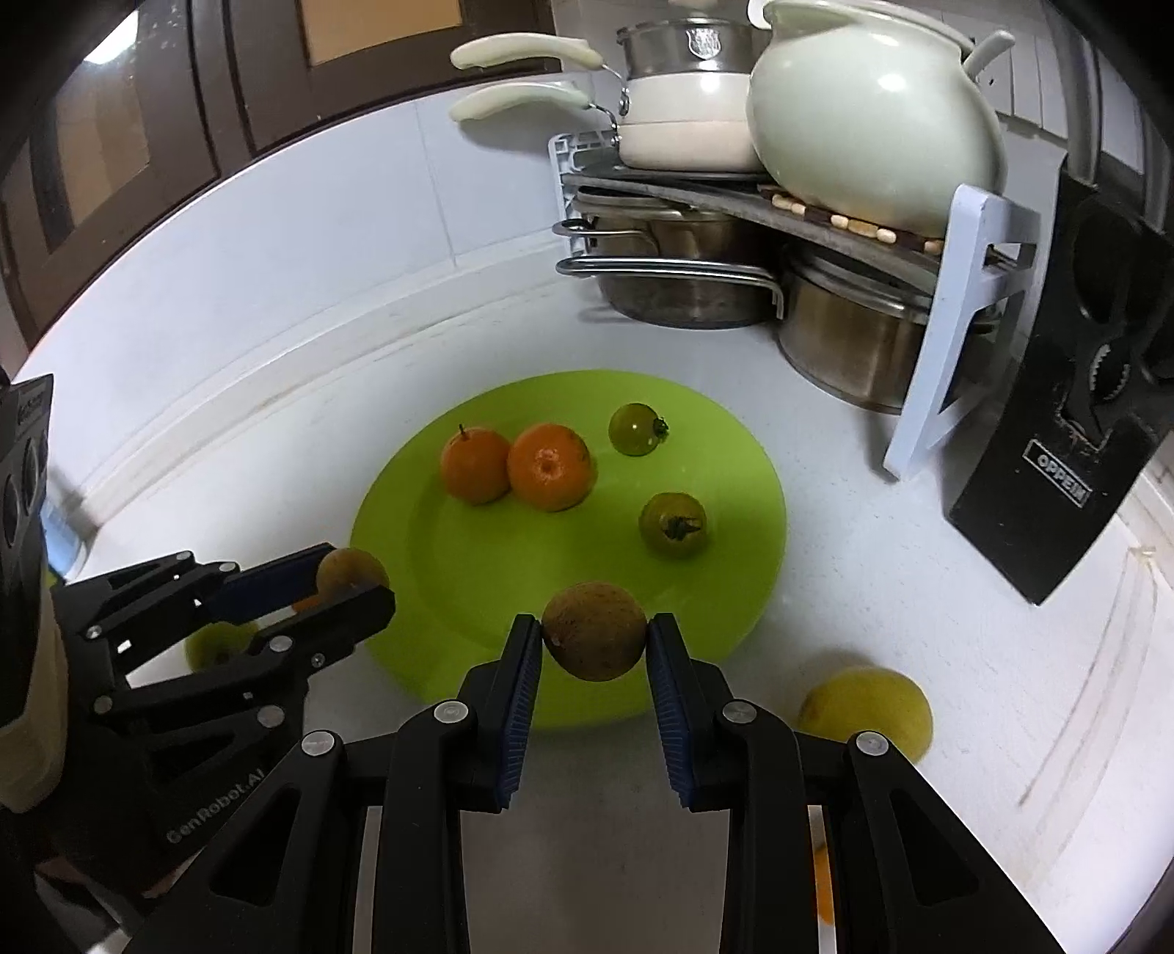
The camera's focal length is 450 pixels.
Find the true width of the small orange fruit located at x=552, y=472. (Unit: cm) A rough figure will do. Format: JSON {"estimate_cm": 4}
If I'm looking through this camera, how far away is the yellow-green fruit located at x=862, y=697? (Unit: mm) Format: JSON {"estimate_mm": 115}
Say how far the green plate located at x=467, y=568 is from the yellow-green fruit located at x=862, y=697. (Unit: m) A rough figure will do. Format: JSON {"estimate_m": 0.18}
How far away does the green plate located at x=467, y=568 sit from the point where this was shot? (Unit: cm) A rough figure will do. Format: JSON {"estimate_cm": 22}
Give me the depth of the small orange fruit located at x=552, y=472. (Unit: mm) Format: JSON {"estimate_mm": 212}
